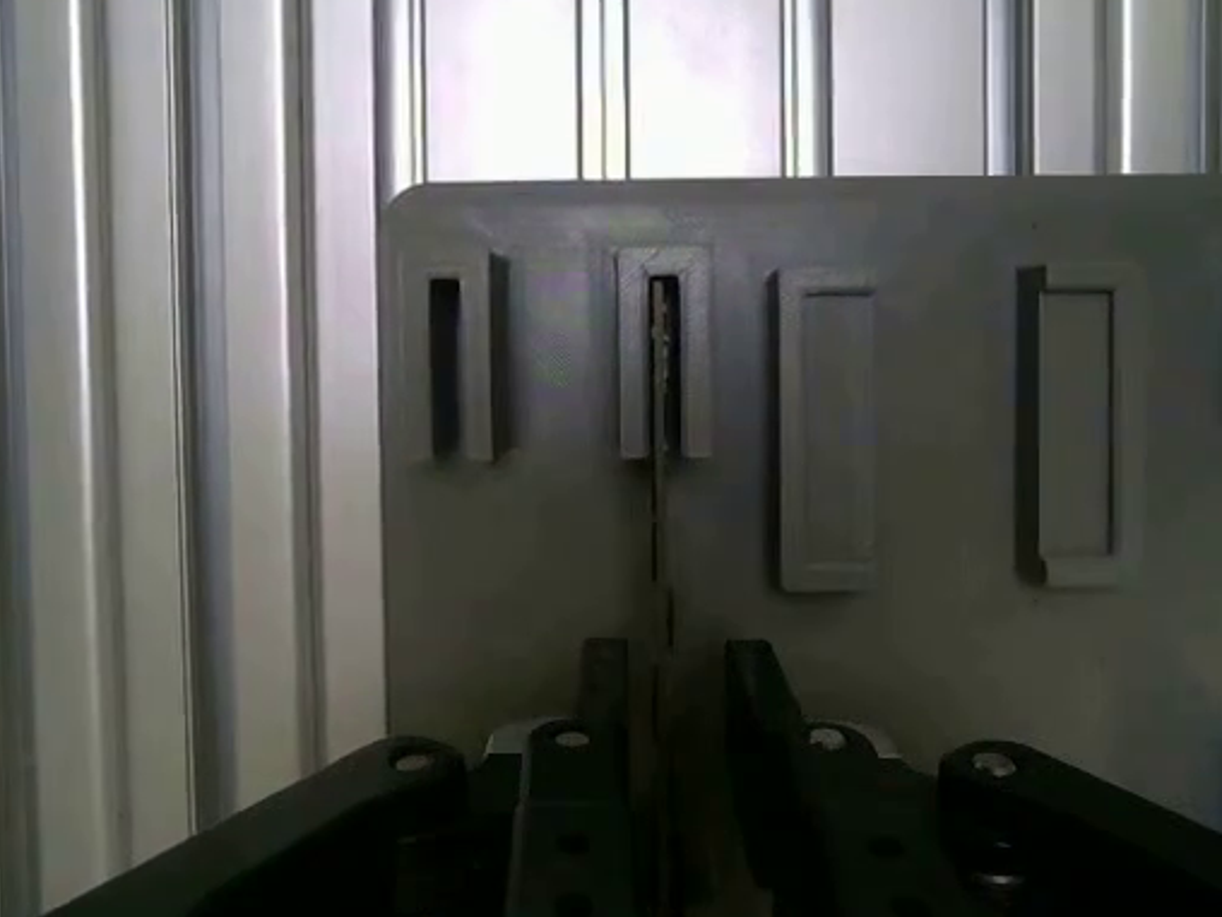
Input: What gripper opening do I need for the grey U-shaped holder block seen at [1081, 326]? In centimeters, please. Roughly is fine. Number only.
Output: 2
Input: What's the end-to-end length of the grey U-shaped holder block seen at [1081, 326]? In centimeters, please. Roughly is fine. Number only.
Output: 6
Input: Work out how far the grey U-shaped holder block seen at [1081, 326] is from the camera's viewpoint. In centimeters, please. Roughly is fine. Number only.
Output: 17
